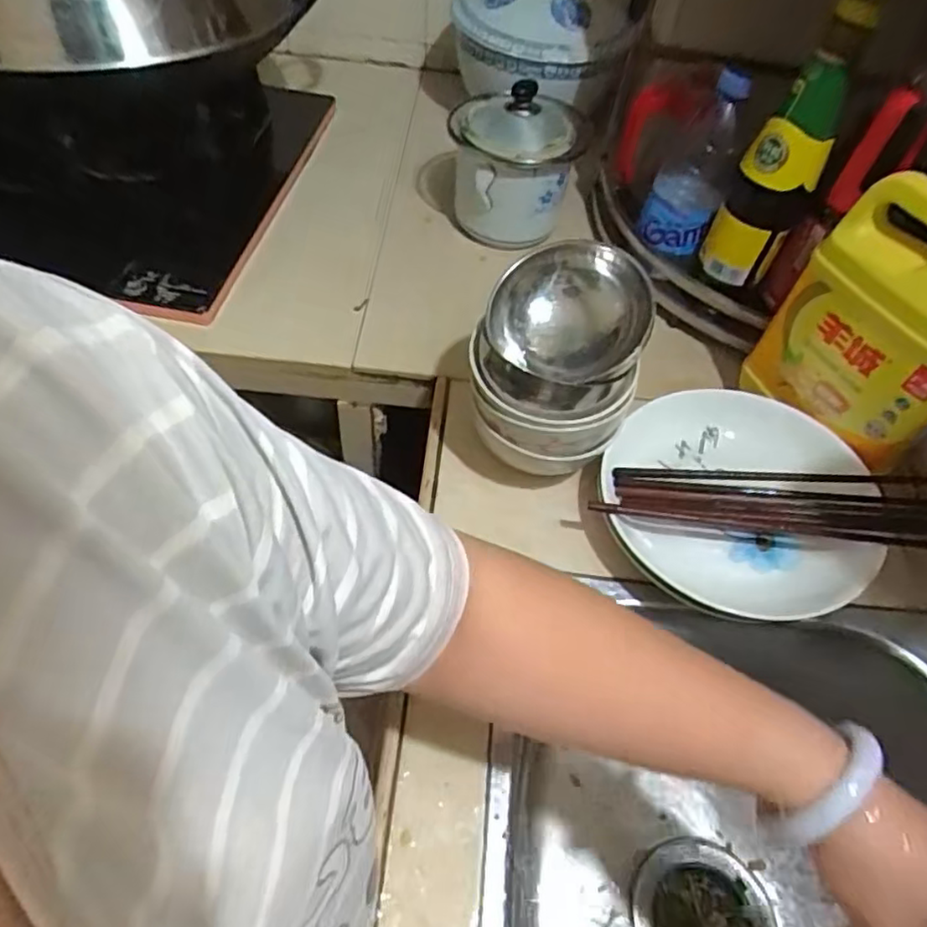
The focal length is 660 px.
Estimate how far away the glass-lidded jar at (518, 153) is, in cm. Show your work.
Edges: (519, 80), (518, 248)
Real span ≈ 17.9 cm
Apparent span = √((519 - 518)² + (248 - 80)²) = 168 px
Depth = focal length · real span / apparent span = 660 · 17.9 / 168 = 70.3 cm
